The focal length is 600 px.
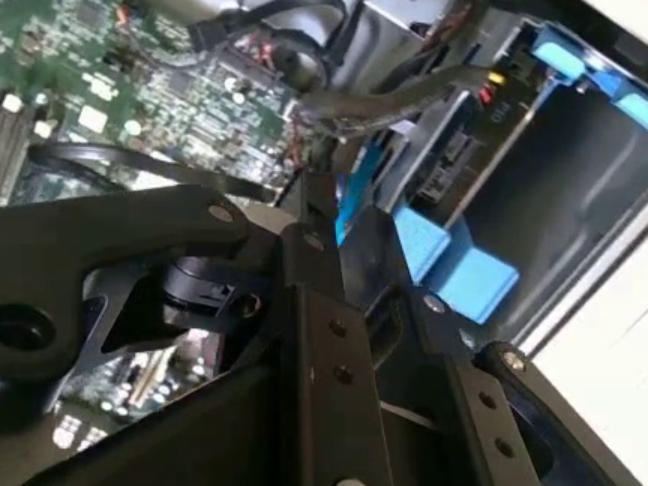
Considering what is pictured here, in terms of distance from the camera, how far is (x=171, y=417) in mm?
72

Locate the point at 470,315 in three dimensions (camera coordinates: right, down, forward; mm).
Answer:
(56, 28, 227)

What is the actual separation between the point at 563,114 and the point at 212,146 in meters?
0.19

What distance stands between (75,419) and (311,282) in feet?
1.26

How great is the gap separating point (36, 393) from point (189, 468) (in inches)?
0.74

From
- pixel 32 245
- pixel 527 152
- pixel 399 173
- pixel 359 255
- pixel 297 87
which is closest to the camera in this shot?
pixel 32 245

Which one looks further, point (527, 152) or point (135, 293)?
point (527, 152)

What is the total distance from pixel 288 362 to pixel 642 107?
0.16 m

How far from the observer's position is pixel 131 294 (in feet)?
0.32

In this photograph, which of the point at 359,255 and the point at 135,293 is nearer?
the point at 135,293

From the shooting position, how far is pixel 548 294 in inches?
8.82

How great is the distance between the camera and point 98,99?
1.102ft

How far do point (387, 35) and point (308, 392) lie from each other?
286 millimetres

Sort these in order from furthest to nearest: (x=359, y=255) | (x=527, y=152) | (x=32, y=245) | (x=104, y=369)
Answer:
(x=104, y=369) > (x=527, y=152) > (x=359, y=255) > (x=32, y=245)

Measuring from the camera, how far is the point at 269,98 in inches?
13.03

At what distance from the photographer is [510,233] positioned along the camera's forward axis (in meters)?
0.27

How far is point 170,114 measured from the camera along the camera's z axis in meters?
0.34

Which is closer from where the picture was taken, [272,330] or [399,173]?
[272,330]

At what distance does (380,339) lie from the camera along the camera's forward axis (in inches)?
4.70

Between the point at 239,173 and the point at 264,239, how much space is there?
240mm

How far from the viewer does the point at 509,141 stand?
203 mm

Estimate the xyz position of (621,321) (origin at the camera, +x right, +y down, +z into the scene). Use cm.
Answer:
(20.3, 5.4, 40.5)

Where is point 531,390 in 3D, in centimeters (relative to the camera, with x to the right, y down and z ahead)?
(3.8, 2.7, 10.8)
